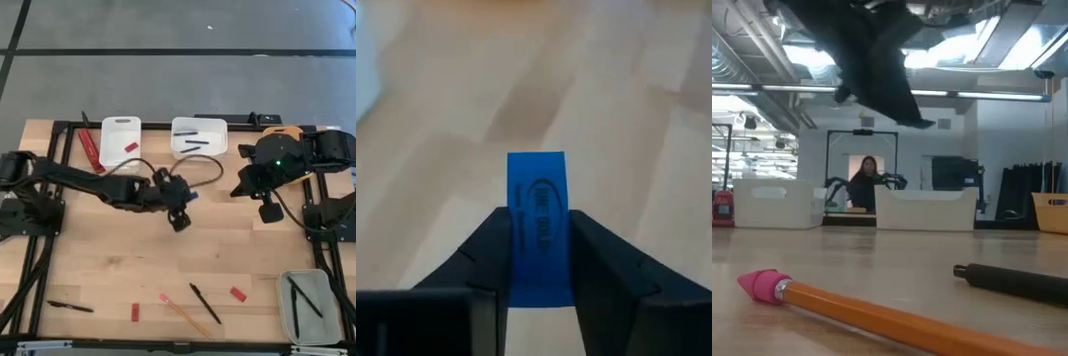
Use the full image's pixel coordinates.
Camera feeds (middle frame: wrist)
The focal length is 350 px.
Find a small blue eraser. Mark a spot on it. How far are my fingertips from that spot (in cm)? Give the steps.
Where the fingertips would meet: at (544, 228), depth: about 11.0 cm
Small blue eraser: at (537, 186), depth: about 11.5 cm
Forward = object depth - fingertip depth = 11.5 - 11.0 = 0.5 cm
Right of the fingertips: about -0.2 cm
Down from the fingertips: about -1.3 cm
Straight-line distance = sqrt(forward^2 + right^2 + down^2) = sqrt(0.5^2 + (-0.2)^2 + (-1.3)^2) = 1.4 cm
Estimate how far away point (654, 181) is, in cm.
27.4
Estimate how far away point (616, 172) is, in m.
0.28
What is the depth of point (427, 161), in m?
0.29
